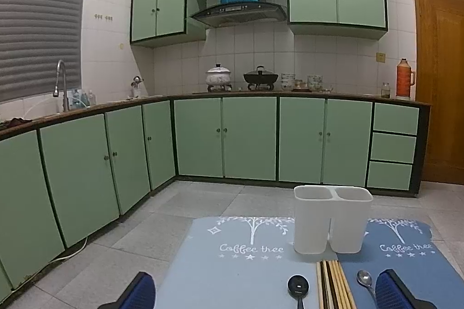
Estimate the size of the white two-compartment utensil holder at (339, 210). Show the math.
Physical size ≈ 13.0 cm
Edge pixels: (332, 248), (333, 185)
Size in pixels = √((333 - 332)² + (248 - 185)²) = 63 px
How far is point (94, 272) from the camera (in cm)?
120.8
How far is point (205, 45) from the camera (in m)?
2.532
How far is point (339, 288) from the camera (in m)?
0.445
